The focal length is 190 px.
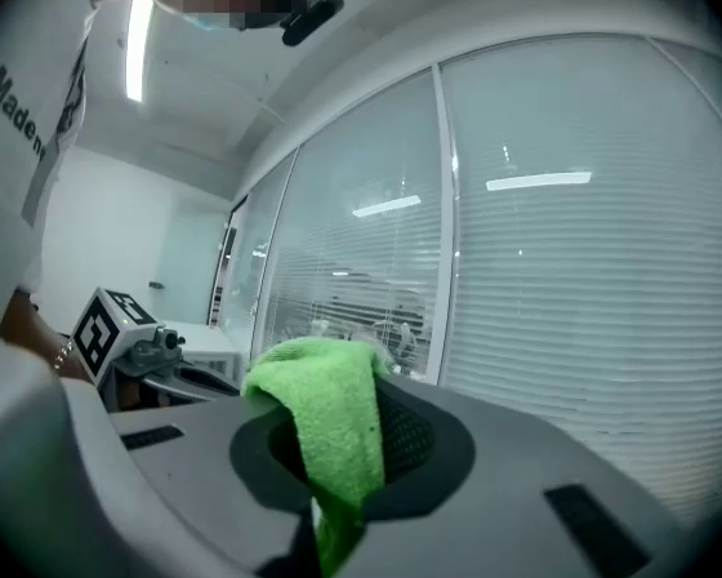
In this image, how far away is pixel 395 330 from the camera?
1.815 feet

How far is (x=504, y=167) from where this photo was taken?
0.399 meters

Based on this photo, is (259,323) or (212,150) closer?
(259,323)

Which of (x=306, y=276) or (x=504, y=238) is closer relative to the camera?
(x=504, y=238)

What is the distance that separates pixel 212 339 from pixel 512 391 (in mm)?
1833

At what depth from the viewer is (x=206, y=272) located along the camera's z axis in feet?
8.000

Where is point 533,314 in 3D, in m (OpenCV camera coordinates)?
(0.368, 0.058, 0.340)

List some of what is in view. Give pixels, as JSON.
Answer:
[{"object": "cloth", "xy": [328, 425]}]

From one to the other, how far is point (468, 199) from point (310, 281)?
2.257ft

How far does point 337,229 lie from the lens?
79.2 cm

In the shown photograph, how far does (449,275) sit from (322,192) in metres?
0.764

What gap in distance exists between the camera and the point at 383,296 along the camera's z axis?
1.960ft

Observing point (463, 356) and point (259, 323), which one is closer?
point (463, 356)

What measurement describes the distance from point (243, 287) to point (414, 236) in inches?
56.92

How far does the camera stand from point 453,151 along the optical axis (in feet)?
1.627

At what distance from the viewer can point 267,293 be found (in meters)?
1.123

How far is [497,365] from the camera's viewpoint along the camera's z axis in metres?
0.374

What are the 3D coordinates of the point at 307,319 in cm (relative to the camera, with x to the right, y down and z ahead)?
(-23.1, 13.3, 82.7)
